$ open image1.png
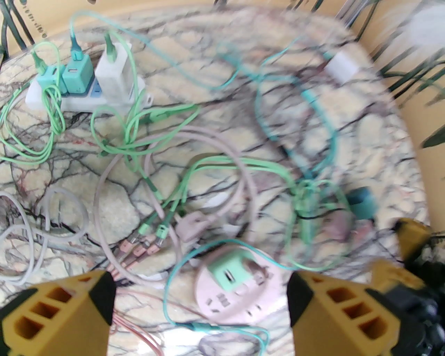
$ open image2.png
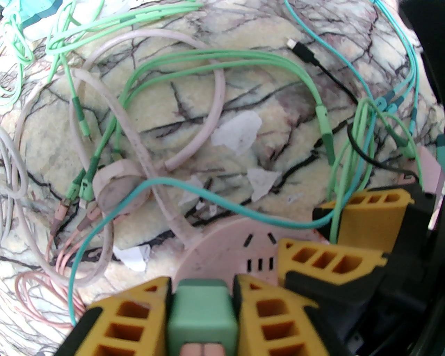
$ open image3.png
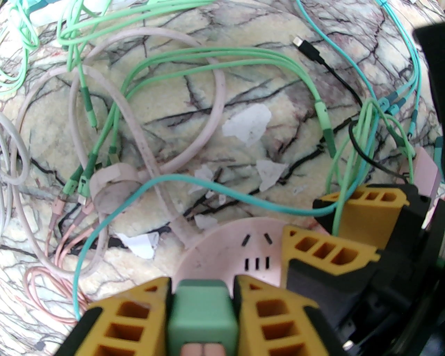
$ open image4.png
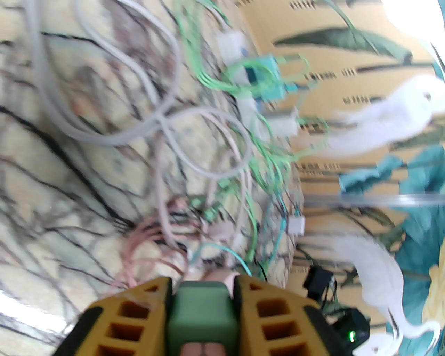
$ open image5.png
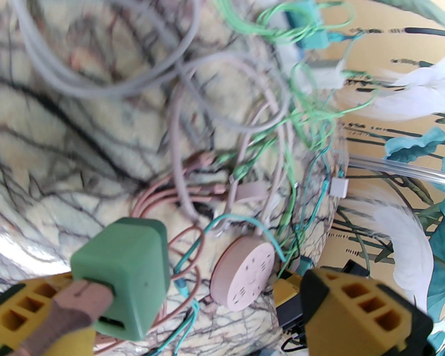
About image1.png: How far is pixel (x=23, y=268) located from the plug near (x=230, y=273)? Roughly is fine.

About 0.27 meters apart.

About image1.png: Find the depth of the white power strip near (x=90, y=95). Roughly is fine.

0.26 meters.

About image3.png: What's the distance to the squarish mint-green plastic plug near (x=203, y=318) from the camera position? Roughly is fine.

It's 0.06 meters away.

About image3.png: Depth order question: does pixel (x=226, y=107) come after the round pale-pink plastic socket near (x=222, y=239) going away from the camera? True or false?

true

